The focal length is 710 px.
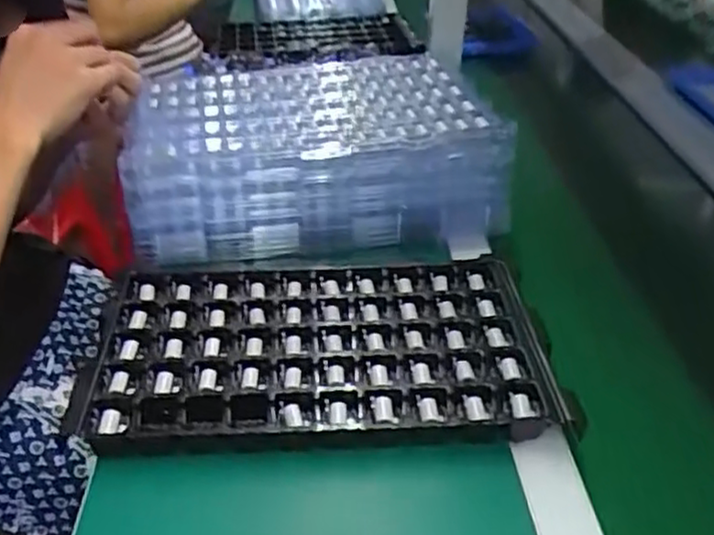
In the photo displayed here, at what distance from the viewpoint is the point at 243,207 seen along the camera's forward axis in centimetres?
65.8

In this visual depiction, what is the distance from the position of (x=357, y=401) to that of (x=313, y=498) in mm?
77

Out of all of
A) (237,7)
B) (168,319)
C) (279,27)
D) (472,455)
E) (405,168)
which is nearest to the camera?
(472,455)

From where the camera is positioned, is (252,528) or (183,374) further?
(183,374)

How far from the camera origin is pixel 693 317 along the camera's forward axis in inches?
55.80

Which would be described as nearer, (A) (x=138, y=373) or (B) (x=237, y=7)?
(A) (x=138, y=373)

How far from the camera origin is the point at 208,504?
468mm

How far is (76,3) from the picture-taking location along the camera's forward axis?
1.17m

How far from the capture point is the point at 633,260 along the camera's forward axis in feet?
4.89

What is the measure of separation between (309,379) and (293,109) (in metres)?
0.30

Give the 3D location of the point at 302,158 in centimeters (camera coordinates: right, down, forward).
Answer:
(-5.0, -9.8, 63.9)

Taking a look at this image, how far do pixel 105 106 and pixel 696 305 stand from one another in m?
1.19

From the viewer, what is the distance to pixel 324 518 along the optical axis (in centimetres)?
46.2

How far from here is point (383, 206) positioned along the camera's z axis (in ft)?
2.22

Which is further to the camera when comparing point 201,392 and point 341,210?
point 341,210

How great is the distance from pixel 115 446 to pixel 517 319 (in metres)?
0.32

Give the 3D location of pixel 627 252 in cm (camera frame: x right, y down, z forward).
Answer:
(56.6, -3.2, 151.4)

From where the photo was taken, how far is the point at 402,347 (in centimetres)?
56.6

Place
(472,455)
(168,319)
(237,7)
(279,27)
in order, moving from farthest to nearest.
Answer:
(237,7)
(279,27)
(168,319)
(472,455)

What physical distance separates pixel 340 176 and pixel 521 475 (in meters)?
0.31

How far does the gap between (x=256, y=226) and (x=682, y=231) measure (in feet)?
3.66

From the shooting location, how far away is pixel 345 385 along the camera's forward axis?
0.53 meters

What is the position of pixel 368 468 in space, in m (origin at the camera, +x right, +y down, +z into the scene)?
(0.008, 0.141, 0.500)
